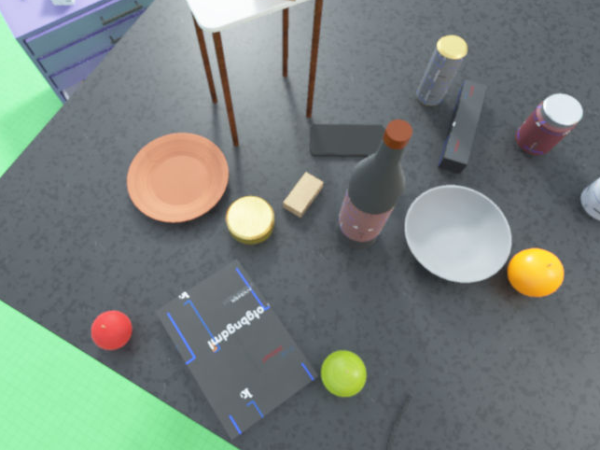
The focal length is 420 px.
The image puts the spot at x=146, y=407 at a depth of 133 centimetres.
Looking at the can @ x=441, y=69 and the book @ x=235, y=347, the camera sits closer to the book.
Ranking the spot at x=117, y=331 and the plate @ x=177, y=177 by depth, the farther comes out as the plate @ x=177, y=177.
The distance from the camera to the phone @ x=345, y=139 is 85 centimetres.
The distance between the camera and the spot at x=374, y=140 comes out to 85 centimetres.
